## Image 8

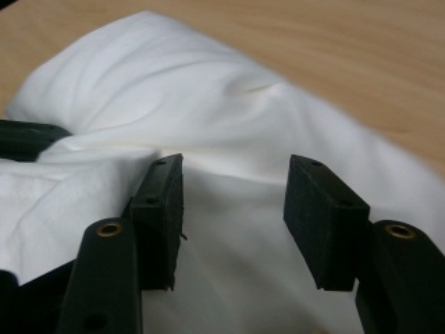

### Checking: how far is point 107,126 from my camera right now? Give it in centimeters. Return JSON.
{"estimate_cm": 15.1}

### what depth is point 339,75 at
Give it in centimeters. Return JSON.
{"estimate_cm": 24.4}

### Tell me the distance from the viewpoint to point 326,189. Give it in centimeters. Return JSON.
{"estimate_cm": 7.9}

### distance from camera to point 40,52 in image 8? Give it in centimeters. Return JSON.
{"estimate_cm": 32.5}

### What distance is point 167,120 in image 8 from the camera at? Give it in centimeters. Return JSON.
{"estimate_cm": 14.1}

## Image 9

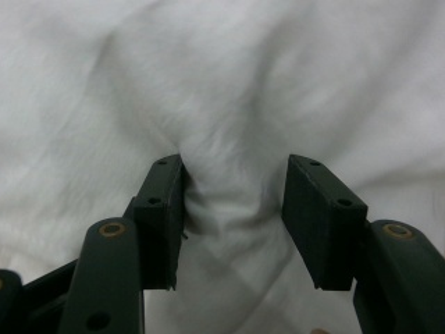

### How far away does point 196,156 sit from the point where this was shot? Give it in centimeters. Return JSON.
{"estimate_cm": 11.5}

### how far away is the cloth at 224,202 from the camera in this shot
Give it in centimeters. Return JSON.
{"estimate_cm": 11.2}

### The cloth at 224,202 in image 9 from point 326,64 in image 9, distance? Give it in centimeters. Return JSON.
{"estimate_cm": 7.8}

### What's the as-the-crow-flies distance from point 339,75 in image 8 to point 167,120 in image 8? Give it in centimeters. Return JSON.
{"estimate_cm": 16.5}

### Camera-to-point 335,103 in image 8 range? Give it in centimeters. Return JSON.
{"estimate_cm": 22.8}

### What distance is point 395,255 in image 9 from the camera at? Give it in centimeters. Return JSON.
{"estimate_cm": 6.3}

